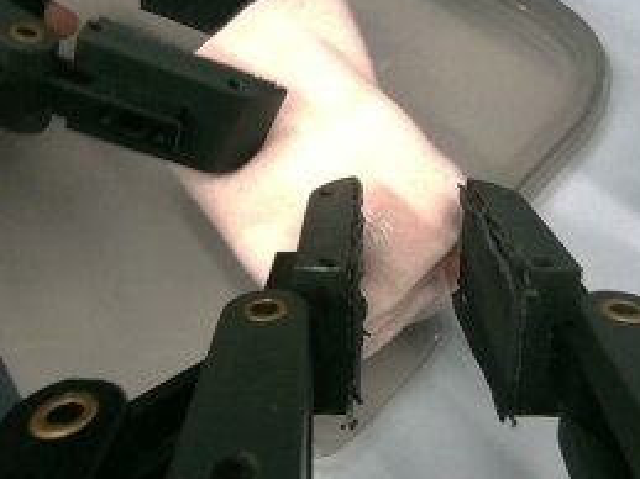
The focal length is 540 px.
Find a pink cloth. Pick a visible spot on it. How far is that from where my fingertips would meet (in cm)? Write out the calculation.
Where the fingertips would meet: at (406, 221), depth ≈ 11.2 cm
Pink cloth: at (344, 134), depth ≈ 10.3 cm
Forward = object depth − fingertip depth = 10.3 − 11.2 = -0.9 cm
Right of the fingertips ≈ -1.3 cm
Down from the fingertips ≈ -1.7 cm
Straight-line distance = √(forward² + right² + down²) = √((-0.9)² + (-1.3)² + (-1.7)²) = 2.3 cm
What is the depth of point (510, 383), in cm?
7.4
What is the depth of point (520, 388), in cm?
7.2
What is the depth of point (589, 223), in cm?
13.7
